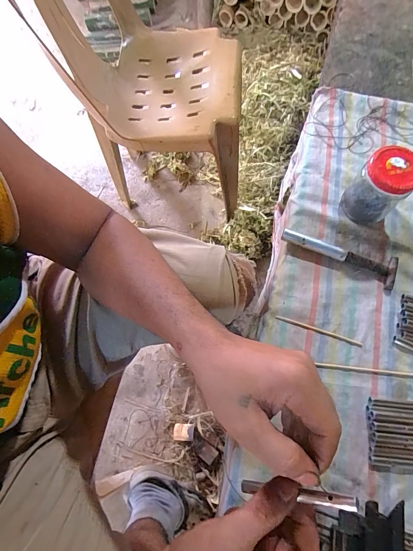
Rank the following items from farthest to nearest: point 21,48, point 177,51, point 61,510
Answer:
point 21,48, point 177,51, point 61,510

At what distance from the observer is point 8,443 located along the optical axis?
37.8cm

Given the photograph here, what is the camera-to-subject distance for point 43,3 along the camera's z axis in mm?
594

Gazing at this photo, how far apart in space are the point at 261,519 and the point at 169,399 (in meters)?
0.70

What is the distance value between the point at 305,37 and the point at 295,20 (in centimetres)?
9.2

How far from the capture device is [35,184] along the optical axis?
30.2 cm

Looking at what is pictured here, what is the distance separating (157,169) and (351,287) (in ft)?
3.01

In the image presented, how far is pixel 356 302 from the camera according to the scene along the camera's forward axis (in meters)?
0.40

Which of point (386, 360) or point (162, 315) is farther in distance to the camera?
point (386, 360)

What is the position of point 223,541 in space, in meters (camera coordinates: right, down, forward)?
(0.012, 0.185, 0.208)

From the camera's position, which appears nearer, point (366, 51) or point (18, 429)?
point (18, 429)

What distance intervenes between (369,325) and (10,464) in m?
0.49

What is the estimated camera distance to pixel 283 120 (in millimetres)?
950

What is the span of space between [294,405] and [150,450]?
0.77 meters

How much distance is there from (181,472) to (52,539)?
1.720 feet

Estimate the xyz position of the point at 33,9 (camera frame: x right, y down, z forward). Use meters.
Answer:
(-0.340, -0.523, 0.588)

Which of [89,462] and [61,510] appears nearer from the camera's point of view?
[61,510]

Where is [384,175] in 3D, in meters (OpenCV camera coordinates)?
(0.217, -0.122, 0.364)

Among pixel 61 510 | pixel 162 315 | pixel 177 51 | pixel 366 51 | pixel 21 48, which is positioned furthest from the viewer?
pixel 21 48

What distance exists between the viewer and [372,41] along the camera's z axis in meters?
0.56

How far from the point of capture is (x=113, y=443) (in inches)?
33.05

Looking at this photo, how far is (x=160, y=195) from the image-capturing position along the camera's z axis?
1.10 meters

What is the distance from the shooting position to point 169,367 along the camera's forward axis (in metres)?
0.90
